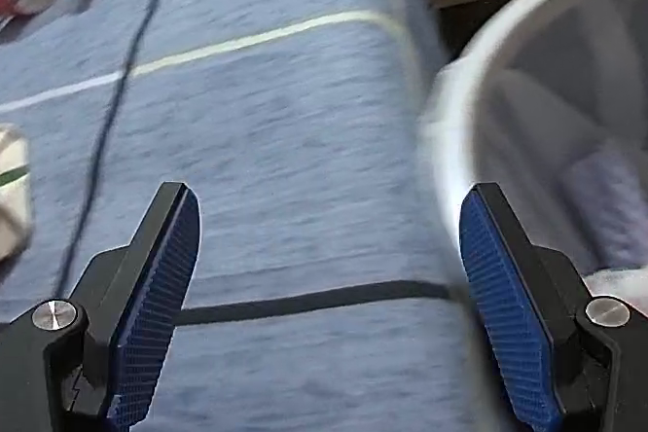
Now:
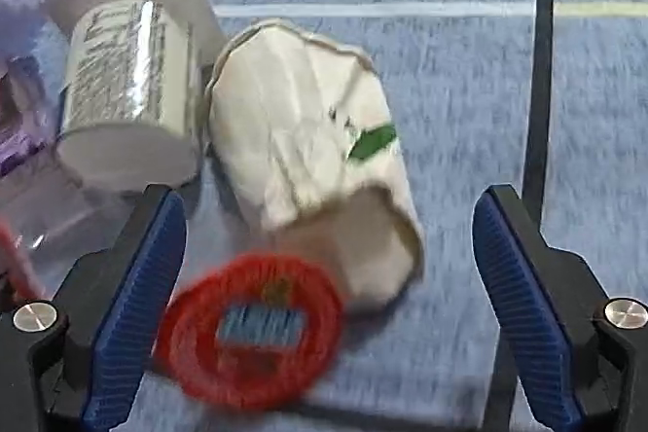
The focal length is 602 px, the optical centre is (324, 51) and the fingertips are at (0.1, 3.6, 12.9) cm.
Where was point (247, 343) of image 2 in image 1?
out of view
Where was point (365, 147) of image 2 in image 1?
out of view
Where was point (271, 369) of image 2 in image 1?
out of view
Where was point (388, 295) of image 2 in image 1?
[1, 256]
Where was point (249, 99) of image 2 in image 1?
out of view
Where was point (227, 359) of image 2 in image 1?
out of view
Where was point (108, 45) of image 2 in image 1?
out of view
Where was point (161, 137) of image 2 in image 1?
out of view
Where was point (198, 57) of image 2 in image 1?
out of view
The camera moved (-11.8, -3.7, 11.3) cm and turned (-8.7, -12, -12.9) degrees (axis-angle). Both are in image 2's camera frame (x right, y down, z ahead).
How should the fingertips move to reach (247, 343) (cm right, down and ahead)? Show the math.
Match in image 1: out of view, so can't triangulate
Depth by eye ≈ 12.6 cm
Right of the camera ≈ -1.8 cm
Down from the camera ≈ 6.7 cm
Offset = (right, down, depth) − fingertips = (-1.8, 6.7, 12.6) − (0.1, 3.6, 12.9) = (-1.9, 3.1, -0.3) cm
Between the fingers? no
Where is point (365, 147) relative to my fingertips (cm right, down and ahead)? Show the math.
Match in image 1: out of view, so can't triangulate
Depth by eye ≈ 17.5 cm
Right of the camera = (x − centre x) × depth / focal length = (365 − 324) × 17.5 / 602 = 1.2 cm
Down from the camera = (y − centre y) × depth / focal length = (147 − 51) × 17.5 / 602 = 2.8 cm
Offset = (right, down, depth) − fingertips = (1.2, 2.8, 17.5) − (0.1, 3.6, 12.9) = (1.1, -0.8, 4.6) cm
Between the fingers? no
